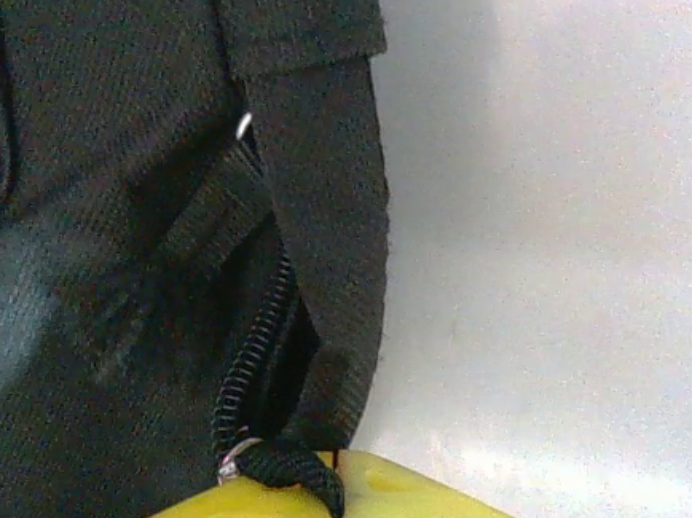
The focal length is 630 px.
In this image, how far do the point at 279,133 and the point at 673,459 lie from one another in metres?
0.098

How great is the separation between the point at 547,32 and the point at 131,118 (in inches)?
3.14

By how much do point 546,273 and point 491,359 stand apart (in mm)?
22

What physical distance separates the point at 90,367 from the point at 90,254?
0.088 ft

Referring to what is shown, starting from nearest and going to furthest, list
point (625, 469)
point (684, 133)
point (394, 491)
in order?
point (394, 491) < point (684, 133) < point (625, 469)

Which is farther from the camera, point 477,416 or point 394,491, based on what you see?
point 477,416

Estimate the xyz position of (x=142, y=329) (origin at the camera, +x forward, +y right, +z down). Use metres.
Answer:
(0.139, -0.046, 0.016)

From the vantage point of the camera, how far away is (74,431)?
14.3cm

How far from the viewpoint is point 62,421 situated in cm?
14.3

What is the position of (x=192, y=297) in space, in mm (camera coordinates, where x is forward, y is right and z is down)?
(138, -34, 9)

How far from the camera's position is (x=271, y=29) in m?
0.102

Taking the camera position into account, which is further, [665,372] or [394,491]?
[665,372]

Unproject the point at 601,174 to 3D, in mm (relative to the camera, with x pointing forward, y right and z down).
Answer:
(113, 46, -15)

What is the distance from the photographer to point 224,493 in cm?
7.6

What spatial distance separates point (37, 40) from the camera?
0.404 feet

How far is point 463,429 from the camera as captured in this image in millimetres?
138

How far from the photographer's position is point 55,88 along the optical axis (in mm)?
125

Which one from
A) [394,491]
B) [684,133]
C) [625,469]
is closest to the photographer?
[394,491]

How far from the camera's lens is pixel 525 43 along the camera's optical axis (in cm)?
11.1

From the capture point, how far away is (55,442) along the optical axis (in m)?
0.144

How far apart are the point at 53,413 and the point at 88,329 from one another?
0.074 ft

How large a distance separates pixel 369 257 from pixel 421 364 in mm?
37

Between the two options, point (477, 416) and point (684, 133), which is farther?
point (477, 416)
